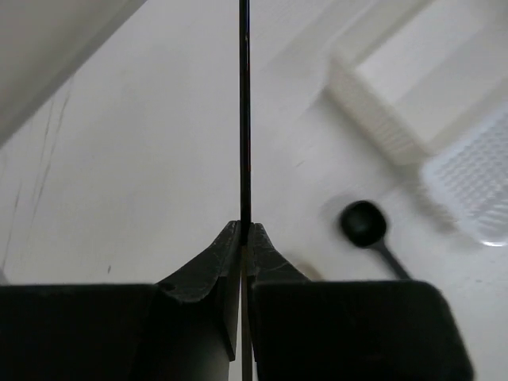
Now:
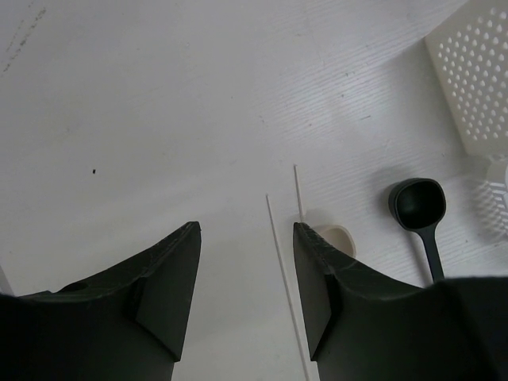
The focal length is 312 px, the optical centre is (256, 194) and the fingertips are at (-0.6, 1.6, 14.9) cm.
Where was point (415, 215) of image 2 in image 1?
[366, 233]
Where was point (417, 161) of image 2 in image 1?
[356, 184]
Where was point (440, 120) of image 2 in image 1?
[362, 144]
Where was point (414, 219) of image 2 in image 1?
[366, 237]
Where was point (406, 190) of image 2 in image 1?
[350, 214]
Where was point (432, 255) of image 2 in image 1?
[393, 263]
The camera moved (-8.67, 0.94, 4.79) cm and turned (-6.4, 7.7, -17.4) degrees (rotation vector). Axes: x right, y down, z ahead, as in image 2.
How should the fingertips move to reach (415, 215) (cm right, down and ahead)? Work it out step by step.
Same point in image 1: (366, 233)
Lens distortion: small
Without the rotation = (366, 233) rotated by (6.4, -7.7, 17.4) degrees = (310, 221)
Shift in x = 310 − 415 = -105 px
Pixels from centre = 310 − 256 = 54 px
Depth = (focal length × move right − pixels from centre × move ahead) / shift = (312 × (-8.67) − 54 × 4.79) / (-105) = (-2705.04 − 258.66) / (-105) = -2963.7 / (-105) = 28.2 cm
Right of the camera ≈ 14.5 cm
Down from the camera ≈ 1.9 cm
From the fingertips = (right, down, depth) − fingertips = (14.5, 1.9, 28.2) − (-0.6, 1.6, 14.9) = (15.1, 0.3, 13.3) cm
Between the fingers? no
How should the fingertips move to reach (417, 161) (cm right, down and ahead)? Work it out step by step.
Same point in image 1: (356, 184)
Lens distortion: small
Without the rotation = (356, 184) rotated by (6.4, -7.7, 17.4) degrees = (316, 174)
Shift in x = 316 − 417 = -101 px
Pixels from centre = 316 − 256 = 60 px
Depth = (focal length × move right − pixels from centre × move ahead) / shift = (312 × (-8.67) − 60 × 4.79) / (-101) = (-2705.04 − 287.4) / (-101) = -2992.44 / (-101) = 29.6 cm
Right of the camera ≈ 15.4 cm
Down from the camera ≈ -3.2 cm
From the fingertips = (right, down, depth) − fingertips = (15.4, -3.2, 29.6) − (-0.6, 1.6, 14.9) = (16.0, -4.8, 14.7) cm
Between the fingers? no
